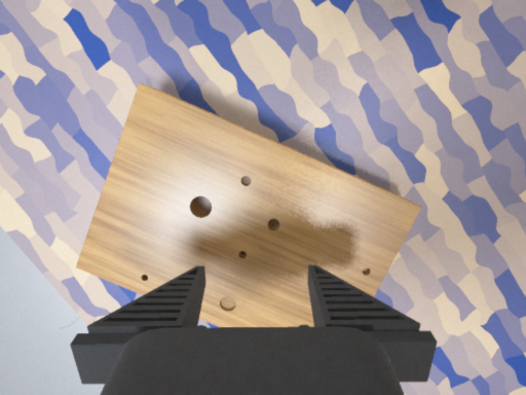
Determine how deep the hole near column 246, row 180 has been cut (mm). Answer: 7
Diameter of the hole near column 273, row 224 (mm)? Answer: 7
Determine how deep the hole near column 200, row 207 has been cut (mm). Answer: 18
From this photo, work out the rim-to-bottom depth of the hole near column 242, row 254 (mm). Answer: 6
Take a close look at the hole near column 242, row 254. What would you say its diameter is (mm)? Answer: 4
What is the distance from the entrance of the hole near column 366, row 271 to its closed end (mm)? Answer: 4
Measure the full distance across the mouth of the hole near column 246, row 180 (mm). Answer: 6
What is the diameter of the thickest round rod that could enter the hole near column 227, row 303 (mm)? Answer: 9
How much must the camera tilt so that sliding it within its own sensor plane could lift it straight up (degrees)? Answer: 79
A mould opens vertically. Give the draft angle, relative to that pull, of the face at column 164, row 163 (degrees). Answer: 90
